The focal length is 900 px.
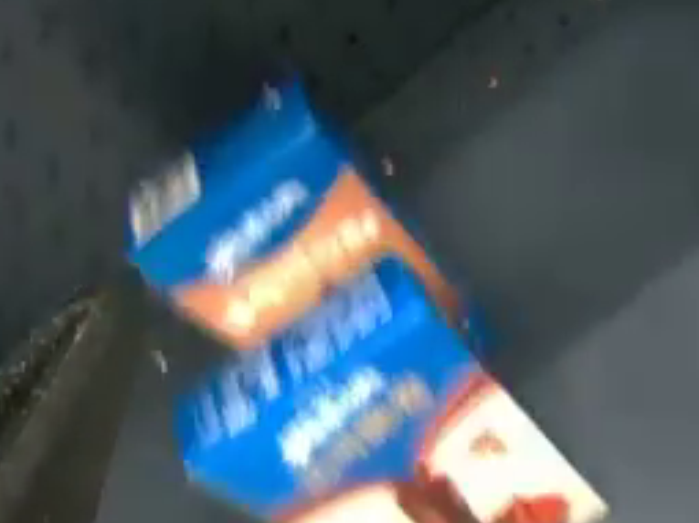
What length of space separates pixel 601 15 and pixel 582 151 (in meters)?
0.097

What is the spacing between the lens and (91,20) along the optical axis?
411 millimetres

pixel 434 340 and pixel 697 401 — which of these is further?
pixel 697 401

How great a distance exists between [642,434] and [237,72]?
0.255 meters

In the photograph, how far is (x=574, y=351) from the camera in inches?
15.08

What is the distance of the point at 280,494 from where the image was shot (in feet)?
0.889

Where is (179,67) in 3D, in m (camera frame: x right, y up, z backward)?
(-0.078, 0.090, -0.436)

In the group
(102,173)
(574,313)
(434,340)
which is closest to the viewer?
(434,340)

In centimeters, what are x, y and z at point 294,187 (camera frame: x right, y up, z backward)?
(-1.8, 2.6, -32.6)

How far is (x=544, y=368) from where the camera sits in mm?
387

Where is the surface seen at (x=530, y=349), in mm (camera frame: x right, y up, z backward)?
(83, -40, -397)

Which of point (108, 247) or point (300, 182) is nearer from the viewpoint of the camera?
point (300, 182)

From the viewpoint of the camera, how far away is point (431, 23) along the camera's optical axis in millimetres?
469

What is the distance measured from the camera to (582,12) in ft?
1.618

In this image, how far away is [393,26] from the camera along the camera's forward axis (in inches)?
18.20

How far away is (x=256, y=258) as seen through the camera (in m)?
0.340

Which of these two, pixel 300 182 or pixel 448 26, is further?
pixel 448 26

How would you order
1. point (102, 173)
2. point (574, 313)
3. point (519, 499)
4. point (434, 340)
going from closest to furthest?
point (434, 340)
point (519, 499)
point (574, 313)
point (102, 173)

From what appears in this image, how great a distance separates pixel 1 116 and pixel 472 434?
26.6 cm

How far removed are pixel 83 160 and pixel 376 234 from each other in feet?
0.559

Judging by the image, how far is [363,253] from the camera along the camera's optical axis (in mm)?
350

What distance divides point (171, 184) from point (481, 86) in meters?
0.213

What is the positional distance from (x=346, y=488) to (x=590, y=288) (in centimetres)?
17.5
